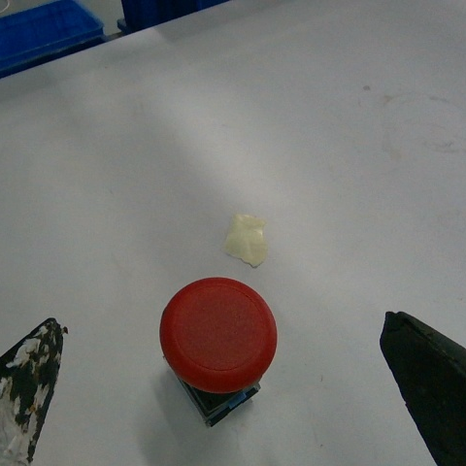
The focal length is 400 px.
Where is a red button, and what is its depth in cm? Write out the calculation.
Pixel: (217, 334)
Edge pixels: (160, 335), (276, 335)
Apparent size = 276 − 160 = 116 px
Real size ≈ 3.7 cm
Distance from the camera = focal length × real size / apparent size = 400 × 3.7 / 116 = 12.8 cm
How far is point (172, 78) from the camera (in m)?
0.318
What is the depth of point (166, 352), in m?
0.125
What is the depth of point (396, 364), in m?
0.096
